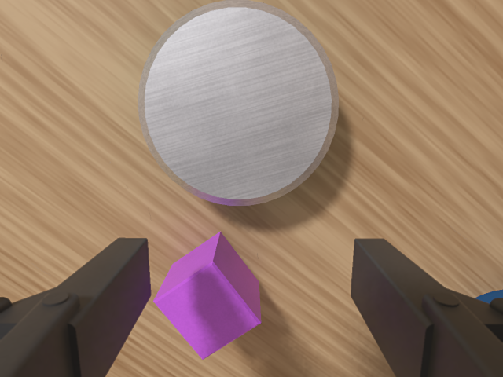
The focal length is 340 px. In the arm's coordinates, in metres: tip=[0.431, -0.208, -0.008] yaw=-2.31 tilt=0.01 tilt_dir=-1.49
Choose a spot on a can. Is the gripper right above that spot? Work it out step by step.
Can: pixel (238, 102)
Spot straight below the gripper: (250, 208)
Offset right in the picture ≈ -0.006 m
Offset up in the picture ≈ 0.054 m
Picture right, in the arm's axes = (cos(yaw), sin(yaw)) = (cos(-2.31), sin(-2.31)) = (-0.674, -0.739)
Picture up, in the arm's axes = (-sin(yaw), cos(yaw)) = (0.739, -0.674)
Move = offset right · picture right + offset up · picture up = -0.006 · (-0.674, -0.739) + 0.054 · (0.739, -0.674) = (0.044, -0.032) m
Target = tip + move = (0.431, -0.208) + (0.044, -0.032) = (0.475, -0.240) m
Length of the move = √(0.044² + (-0.032)²) = 0.054 m
Lined up (within 0.02 m)? 0.054 ≥ 0.02, so no
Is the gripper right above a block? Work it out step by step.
Block: pixel (211, 296)
Spot straight below the gripper: (250, 208)
Offset right in the picture ≈ -0.018 m
Offset up in the picture ≈ -0.030 m
Picture right, in the arm's axes = (cos(yaw), sin(yaw)) = (cos(-2.31), sin(-2.31)) = (-0.674, -0.739)
Picture up, in the arm's axes = (-sin(yaw), cos(yaw)) = (0.739, -0.674)
Move = offset right · picture right + offset up · picture up = -0.018 · (-0.674, -0.739) + (-0.030) · (0.739, -0.674) = (-0.010, 0.034) m
Target = tip + move = (0.431, -0.208) + (-0.010, 0.034) = (0.421, -0.174) m
Length of the move = √((-0.010)² + 0.034²) = 0.035 m
Lined up (within 0.02 m)? 0.035 ≥ 0.02, so no
